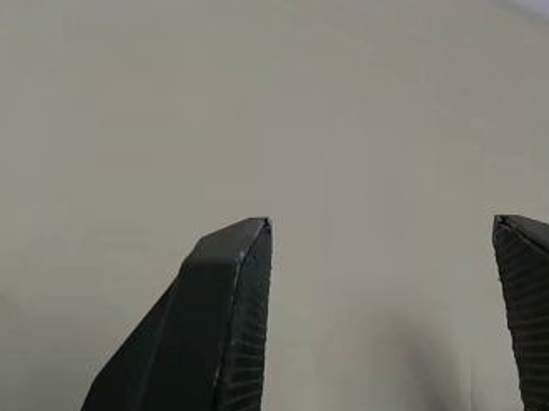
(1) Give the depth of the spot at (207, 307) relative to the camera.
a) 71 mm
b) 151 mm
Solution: a) 71 mm
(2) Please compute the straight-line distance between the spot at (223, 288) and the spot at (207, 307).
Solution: 3 mm
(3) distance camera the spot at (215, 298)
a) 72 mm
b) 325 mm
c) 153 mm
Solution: a) 72 mm
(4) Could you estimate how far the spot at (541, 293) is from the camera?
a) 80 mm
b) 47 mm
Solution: a) 80 mm
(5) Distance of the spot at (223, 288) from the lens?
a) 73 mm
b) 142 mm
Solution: a) 73 mm
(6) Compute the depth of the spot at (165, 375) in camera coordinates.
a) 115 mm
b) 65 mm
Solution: b) 65 mm
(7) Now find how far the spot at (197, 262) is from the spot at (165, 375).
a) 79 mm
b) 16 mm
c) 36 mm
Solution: b) 16 mm
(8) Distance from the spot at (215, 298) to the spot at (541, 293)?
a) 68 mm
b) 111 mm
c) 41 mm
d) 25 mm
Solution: c) 41 mm
